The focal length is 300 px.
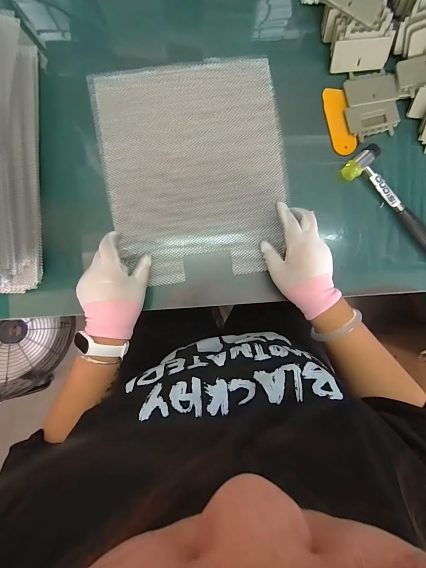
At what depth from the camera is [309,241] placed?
413 millimetres

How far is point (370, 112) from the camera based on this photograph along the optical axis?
1.546 ft

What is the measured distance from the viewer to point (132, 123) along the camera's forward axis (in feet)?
1.421

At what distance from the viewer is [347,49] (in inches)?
17.74

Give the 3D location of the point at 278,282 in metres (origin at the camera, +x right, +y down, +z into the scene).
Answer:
(0.097, -0.003, 0.442)

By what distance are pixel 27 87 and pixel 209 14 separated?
1.117ft

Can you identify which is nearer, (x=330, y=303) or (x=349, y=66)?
(x=330, y=303)

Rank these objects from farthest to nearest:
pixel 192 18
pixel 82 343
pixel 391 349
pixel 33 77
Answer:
pixel 391 349, pixel 192 18, pixel 33 77, pixel 82 343

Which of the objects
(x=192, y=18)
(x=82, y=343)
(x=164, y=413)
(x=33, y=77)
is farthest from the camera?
(x=192, y=18)

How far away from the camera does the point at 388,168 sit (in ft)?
1.751

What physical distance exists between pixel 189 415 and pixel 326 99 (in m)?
0.502

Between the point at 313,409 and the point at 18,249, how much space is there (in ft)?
1.337

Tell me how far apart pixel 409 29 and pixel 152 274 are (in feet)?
1.744

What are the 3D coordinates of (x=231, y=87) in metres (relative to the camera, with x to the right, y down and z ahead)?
(0.028, -0.305, 0.461)

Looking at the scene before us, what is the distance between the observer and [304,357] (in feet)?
1.092

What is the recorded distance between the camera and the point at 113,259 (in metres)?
0.397

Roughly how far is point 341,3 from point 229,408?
1.856 feet

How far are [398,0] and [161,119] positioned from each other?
0.404m

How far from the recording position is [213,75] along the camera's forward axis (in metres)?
0.459

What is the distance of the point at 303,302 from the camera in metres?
0.427

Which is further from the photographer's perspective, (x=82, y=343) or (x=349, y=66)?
(x=349, y=66)

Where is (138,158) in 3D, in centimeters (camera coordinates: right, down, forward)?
(-11.0, -18.6, 44.3)

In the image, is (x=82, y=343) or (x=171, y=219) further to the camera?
(x=171, y=219)
